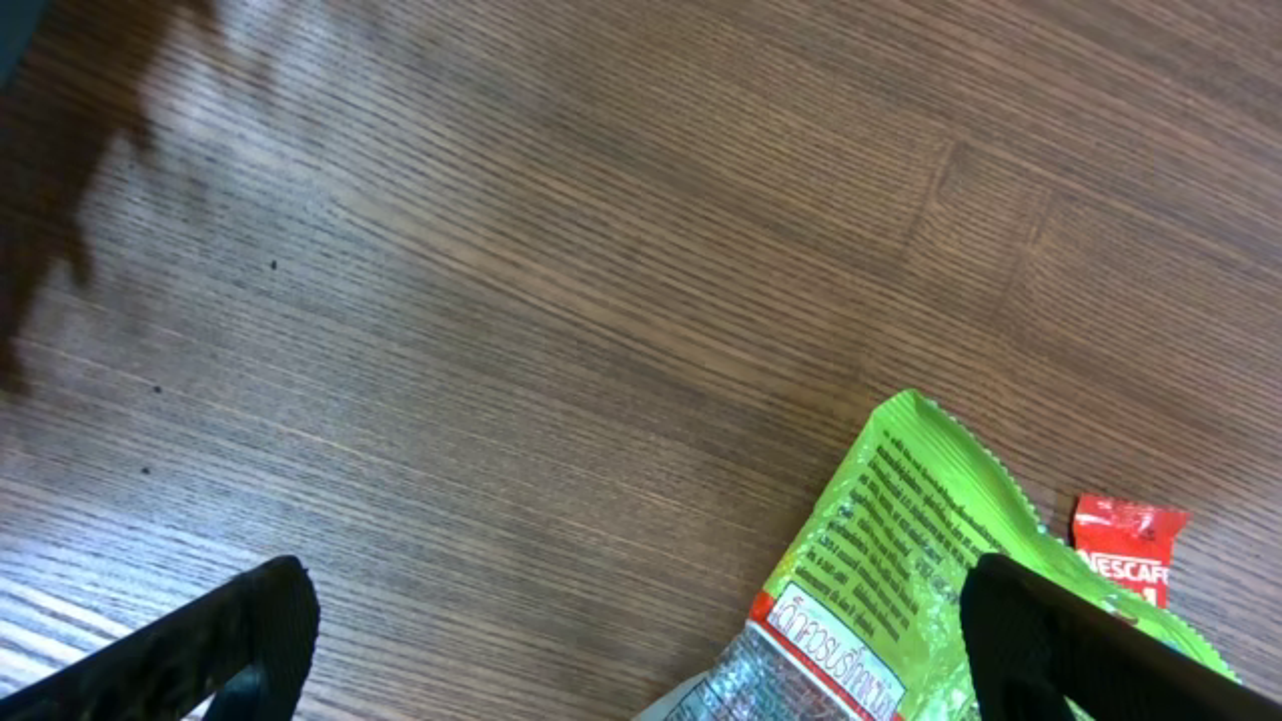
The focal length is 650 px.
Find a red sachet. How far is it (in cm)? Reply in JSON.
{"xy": [1124, 531], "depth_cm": 20.4}
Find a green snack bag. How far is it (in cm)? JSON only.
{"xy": [848, 651], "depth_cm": 16.6}
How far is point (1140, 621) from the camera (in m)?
0.166
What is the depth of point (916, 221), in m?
0.199
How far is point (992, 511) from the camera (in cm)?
17.2
